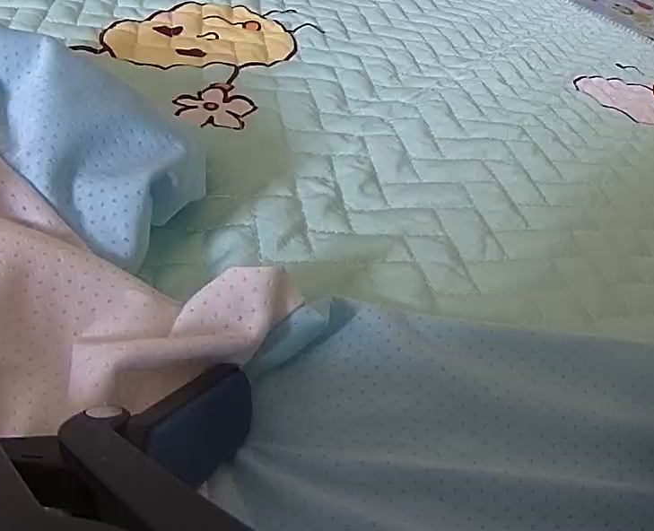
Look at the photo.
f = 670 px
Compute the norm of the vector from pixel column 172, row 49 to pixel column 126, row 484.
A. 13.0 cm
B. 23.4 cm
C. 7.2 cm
B. 23.4 cm
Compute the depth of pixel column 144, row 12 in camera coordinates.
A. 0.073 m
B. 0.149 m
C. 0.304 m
C. 0.304 m
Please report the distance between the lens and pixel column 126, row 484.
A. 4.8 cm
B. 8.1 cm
B. 8.1 cm
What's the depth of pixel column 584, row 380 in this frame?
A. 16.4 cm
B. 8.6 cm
A. 16.4 cm
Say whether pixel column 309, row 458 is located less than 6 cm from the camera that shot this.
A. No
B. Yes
A. No
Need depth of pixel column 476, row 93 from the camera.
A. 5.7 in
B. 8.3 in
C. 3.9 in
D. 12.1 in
D. 12.1 in
